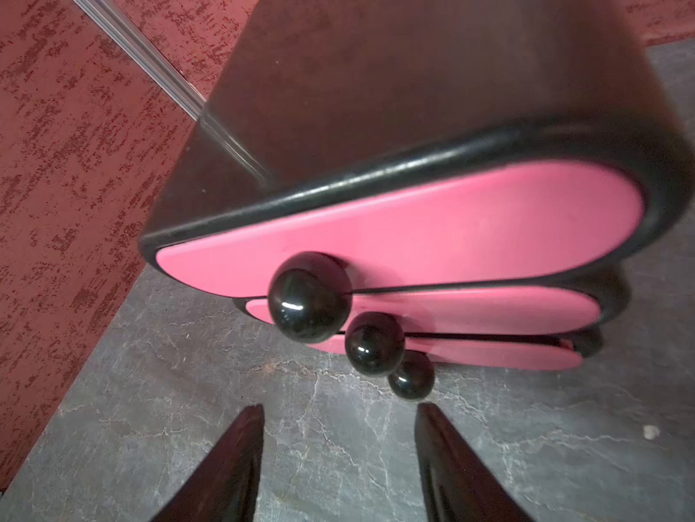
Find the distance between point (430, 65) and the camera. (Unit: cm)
Point (430, 65) is at a depth of 7.9 centimetres.
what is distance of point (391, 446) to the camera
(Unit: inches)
Point (391, 446) appears at a camera distance of 8.4 inches.
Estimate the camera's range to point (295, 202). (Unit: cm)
From where the picture was taken, point (295, 202) is about 8.5 centimetres away.
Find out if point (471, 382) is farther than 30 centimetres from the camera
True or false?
False.
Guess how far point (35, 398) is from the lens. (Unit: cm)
Point (35, 398) lies at roughly 48.6 centimetres from the camera.
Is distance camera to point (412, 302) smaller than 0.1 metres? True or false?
False.
